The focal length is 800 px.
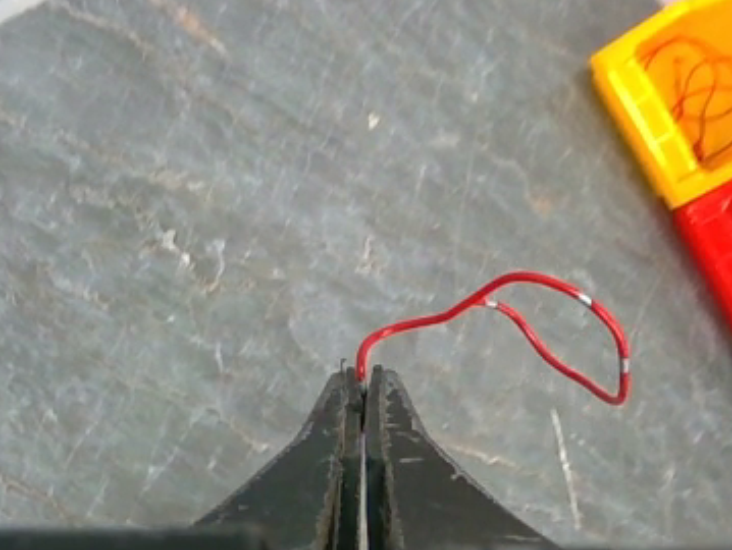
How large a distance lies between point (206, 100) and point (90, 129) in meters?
0.06

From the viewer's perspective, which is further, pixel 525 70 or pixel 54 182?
pixel 525 70

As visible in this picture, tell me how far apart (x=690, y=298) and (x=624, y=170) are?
0.10 metres

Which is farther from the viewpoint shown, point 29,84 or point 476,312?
point 476,312

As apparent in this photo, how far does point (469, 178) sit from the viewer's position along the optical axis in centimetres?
49.4

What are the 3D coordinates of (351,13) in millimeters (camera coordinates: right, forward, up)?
(-9, 486, 158)

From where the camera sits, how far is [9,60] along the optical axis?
1.222 ft

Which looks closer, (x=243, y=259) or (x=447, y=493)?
(x=447, y=493)

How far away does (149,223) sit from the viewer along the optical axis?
382mm

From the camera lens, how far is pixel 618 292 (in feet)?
1.74

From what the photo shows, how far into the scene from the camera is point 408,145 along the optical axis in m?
0.48

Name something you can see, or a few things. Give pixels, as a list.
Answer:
- cable (527,298)

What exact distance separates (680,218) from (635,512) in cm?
20.4

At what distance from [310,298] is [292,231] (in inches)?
1.45

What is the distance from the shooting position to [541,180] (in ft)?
1.73

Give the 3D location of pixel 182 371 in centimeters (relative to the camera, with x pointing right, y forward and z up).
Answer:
(-8.4, 36.8, -4.5)

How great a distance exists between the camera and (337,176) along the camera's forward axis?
0.45m

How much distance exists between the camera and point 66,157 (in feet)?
1.22
